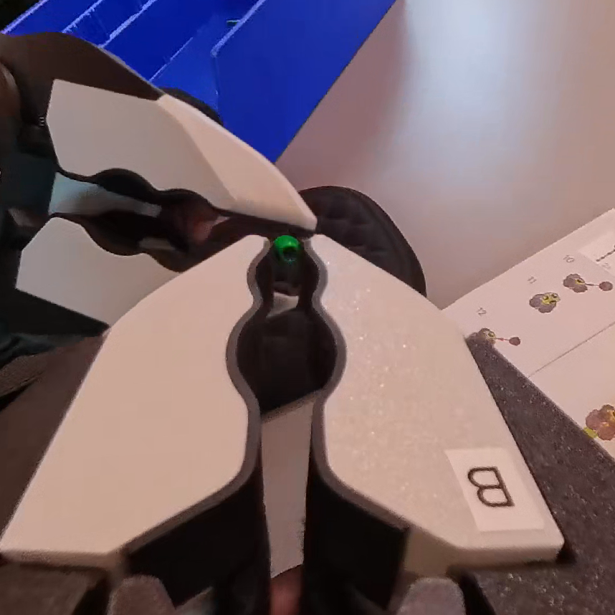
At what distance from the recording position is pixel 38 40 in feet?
0.569

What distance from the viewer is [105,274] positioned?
16.7 cm

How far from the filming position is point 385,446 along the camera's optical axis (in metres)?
0.078

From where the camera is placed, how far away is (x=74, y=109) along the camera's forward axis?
0.169 metres

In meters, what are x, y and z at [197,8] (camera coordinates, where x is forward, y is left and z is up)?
(0.534, 0.106, 0.287)

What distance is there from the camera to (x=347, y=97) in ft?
1.381

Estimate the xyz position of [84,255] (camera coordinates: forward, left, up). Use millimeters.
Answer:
(169, 67, 16)

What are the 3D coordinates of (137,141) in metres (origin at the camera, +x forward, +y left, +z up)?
(0.160, 0.049, 0.048)

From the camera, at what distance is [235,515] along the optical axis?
0.072 m

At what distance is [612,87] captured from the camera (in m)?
0.354

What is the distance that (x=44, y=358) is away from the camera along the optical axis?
1.006ft

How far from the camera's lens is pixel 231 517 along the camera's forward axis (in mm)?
72
